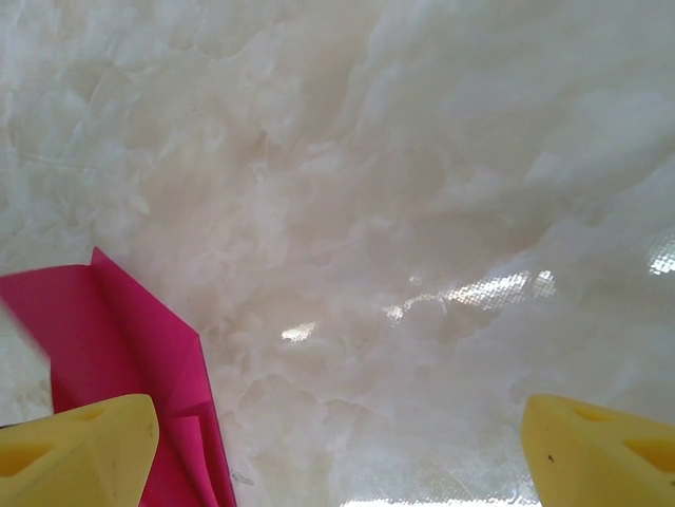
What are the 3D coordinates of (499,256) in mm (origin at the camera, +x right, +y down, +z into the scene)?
(53, -1, 135)

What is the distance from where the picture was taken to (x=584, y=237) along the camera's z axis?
0.404 ft

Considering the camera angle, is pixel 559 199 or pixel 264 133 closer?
pixel 559 199

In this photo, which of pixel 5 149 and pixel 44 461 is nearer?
pixel 44 461

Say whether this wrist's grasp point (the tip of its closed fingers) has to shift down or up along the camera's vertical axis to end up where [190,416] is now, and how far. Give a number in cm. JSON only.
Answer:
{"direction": "down", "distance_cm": 4.2}

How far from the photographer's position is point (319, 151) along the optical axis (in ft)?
0.548

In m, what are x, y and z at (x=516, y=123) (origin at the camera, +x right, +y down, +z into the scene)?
(0.057, -0.043, 0.132)

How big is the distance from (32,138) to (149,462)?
27.1cm

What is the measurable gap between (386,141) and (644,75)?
0.079m

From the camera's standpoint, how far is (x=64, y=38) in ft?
0.830

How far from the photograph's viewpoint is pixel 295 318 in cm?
17.2

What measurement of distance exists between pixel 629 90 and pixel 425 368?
10.6cm

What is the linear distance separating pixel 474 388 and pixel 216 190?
0.138 m

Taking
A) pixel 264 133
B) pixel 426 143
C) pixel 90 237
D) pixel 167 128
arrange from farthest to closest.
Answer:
1. pixel 90 237
2. pixel 167 128
3. pixel 264 133
4. pixel 426 143

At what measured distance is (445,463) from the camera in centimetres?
14.2

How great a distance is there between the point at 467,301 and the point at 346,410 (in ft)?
0.209

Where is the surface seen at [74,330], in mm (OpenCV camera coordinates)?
(-133, 36, 208)

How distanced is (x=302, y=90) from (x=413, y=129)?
0.053 m

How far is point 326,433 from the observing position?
0.541 ft

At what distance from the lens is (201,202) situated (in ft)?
0.649

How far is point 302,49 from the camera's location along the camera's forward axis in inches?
6.73

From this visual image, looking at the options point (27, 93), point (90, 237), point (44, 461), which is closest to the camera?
point (44, 461)

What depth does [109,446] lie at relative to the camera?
0.076m

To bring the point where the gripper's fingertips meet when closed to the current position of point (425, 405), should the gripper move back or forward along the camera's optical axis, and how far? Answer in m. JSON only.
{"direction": "forward", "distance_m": 0.053}

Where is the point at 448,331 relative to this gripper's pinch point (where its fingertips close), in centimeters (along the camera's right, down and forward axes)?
(3.7, -1.0, 4.9)

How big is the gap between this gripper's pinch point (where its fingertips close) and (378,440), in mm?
71
